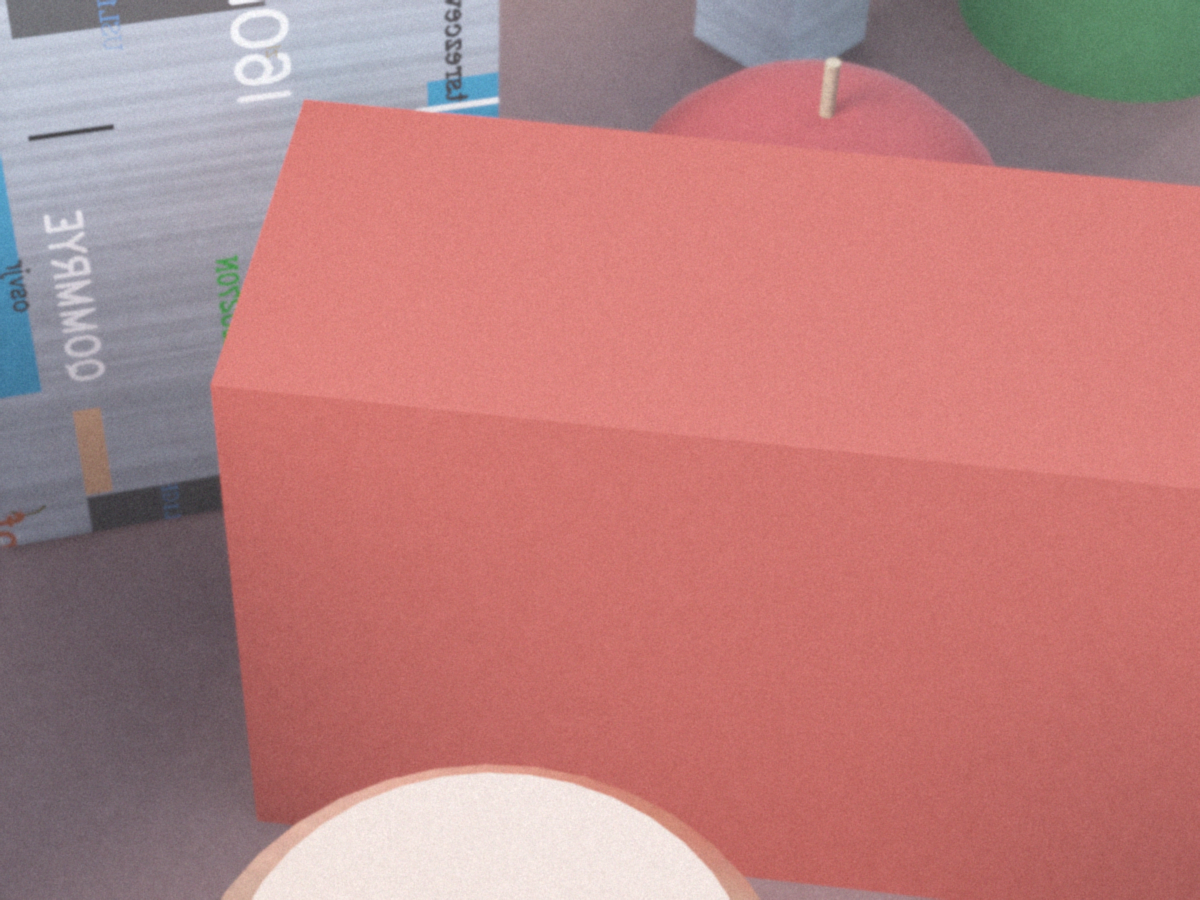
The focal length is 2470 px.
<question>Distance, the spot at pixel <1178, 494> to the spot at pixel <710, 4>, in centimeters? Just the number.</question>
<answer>23.8</answer>
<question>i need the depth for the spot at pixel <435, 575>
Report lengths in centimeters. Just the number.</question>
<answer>33.7</answer>
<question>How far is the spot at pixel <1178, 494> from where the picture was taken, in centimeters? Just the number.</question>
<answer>31.0</answer>
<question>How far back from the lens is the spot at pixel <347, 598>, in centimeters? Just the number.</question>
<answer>34.2</answer>
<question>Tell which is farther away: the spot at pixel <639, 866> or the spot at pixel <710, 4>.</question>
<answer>spot at pixel <710, 4></answer>
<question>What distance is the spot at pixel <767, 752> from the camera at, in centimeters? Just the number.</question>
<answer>35.6</answer>
